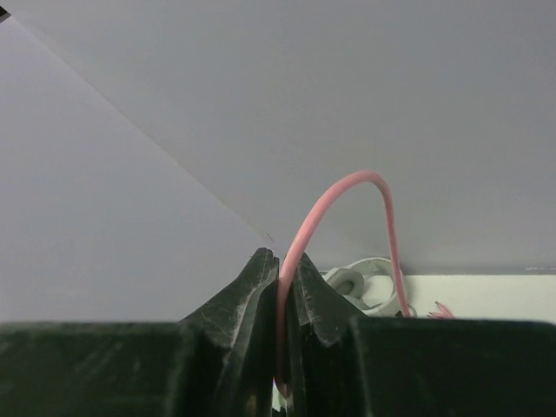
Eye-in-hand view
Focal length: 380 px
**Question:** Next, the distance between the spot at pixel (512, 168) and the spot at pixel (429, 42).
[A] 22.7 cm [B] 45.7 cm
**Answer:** [A]

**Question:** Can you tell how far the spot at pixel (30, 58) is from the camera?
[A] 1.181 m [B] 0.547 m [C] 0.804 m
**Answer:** [C]

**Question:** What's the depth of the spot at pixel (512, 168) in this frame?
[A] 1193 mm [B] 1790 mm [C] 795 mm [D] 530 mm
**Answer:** [D]

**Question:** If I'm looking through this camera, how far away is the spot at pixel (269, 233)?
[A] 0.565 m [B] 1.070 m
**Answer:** [B]

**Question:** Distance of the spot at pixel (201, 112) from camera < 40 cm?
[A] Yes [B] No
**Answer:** [B]

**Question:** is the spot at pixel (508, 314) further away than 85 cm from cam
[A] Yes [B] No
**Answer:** [B]

